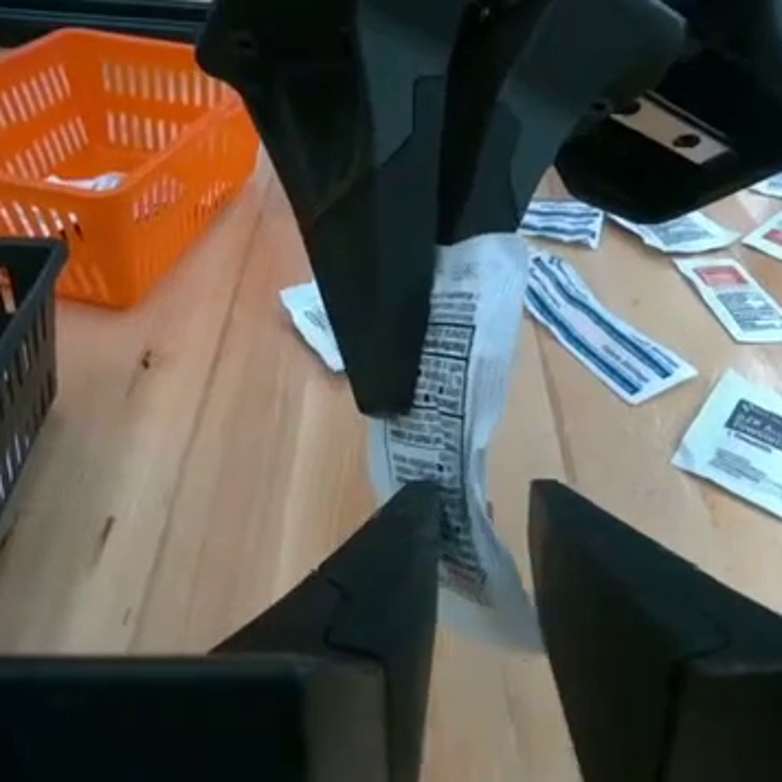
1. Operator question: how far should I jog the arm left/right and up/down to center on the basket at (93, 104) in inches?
left: 7.1, up: 2.8
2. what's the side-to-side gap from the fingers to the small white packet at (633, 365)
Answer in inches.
right: 2.8
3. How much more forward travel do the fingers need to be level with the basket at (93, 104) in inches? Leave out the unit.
11.7
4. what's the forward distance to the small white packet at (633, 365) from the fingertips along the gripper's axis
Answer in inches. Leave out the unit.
6.6
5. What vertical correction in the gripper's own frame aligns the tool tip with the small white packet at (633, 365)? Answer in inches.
down: 1.1
